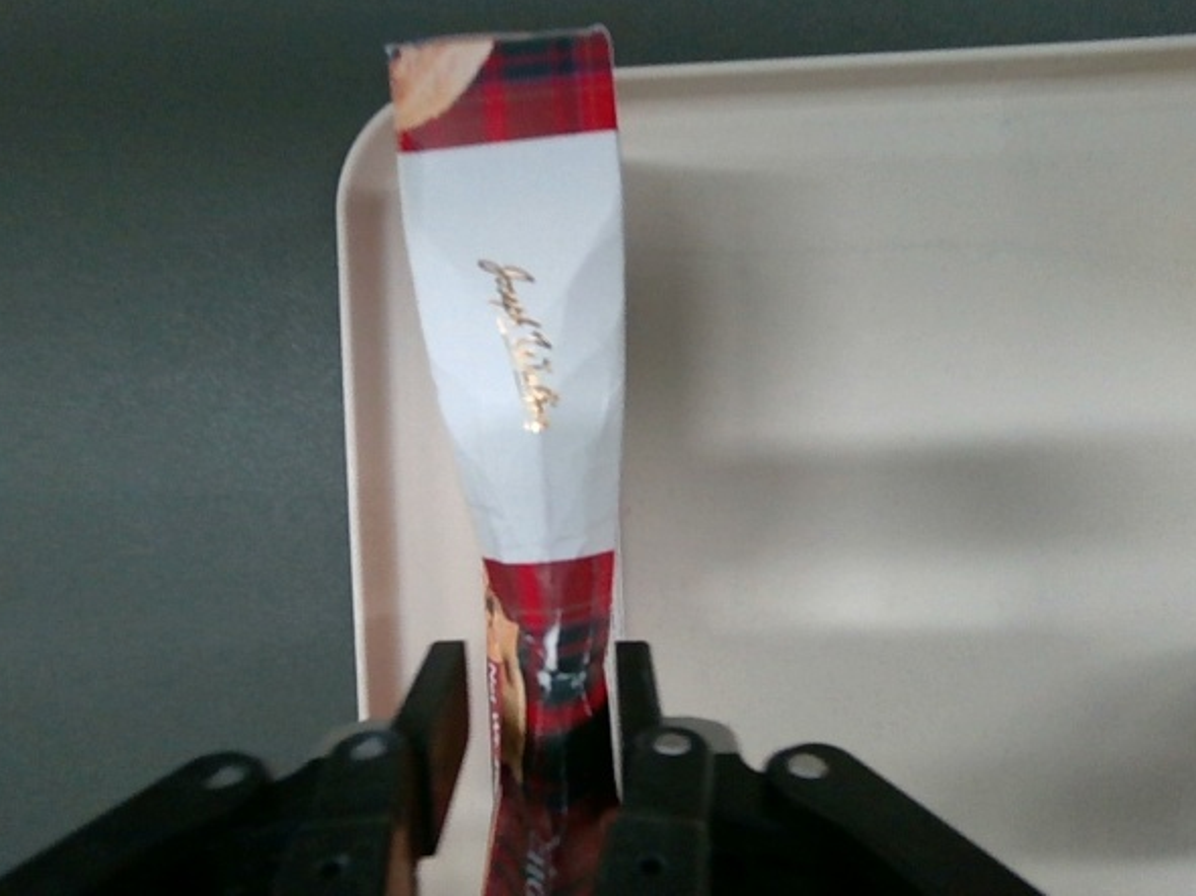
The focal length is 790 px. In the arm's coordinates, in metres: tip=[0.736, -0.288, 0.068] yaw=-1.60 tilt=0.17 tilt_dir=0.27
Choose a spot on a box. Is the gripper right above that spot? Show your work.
Box: at (521, 392)
Going straight down, the gripper lands at: (531, 671)
Gap right in the image ≈ 0.004 m
Gap up in the image ≈ 0.057 m
Image right, in the arm's axes = (cos(yaw), sin(yaw)) = (cos(-1.60), sin(-1.60)) = (-0.029, -1.000)
Image up, in the arm's axes = (-sin(yaw), cos(yaw)) = (1.000, -0.029)
Move = gap right · image right + gap up · image up = 0.004 · (-0.029, -1.000) + 0.057 · (1.000, -0.029) = (0.057, -0.006) m
Goal = tip + move = (0.736, -0.288) + (0.057, -0.006) = (0.793, -0.294) m
Length of the move = √(0.057² + (-0.006)²) = 0.057 m
Lined up (within 0.02 m)? 0.057 ≥ 0.02, so no
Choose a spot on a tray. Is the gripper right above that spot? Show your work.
Tray: at (353, 430)
Going straight down, the gripper lands at: (531, 671)
Gap right in the image ≈ -0.053 m
Gap up in the image ≈ 0.050 m
Image right, in the arm's axes = (cos(yaw), sin(yaw)) = (cos(-1.60), sin(-1.60)) = (-0.029, -1.000)
Image up, in the arm's axes = (-sin(yaw), cos(yaw)) = (1.000, -0.029)
Move = gap right · image right + gap up · image up = -0.053 · (-0.029, -1.000) + 0.050 · (1.000, -0.029) = (0.052, 0.052) m
Goal = tip + move = (0.736, -0.288) + (0.052, 0.052) = (0.788, -0.236) m
Length of the move = √(0.052² + 0.052²) = 0.074 m
Lined up (within 0.02 m)? 0.074 ≥ 0.02, so no
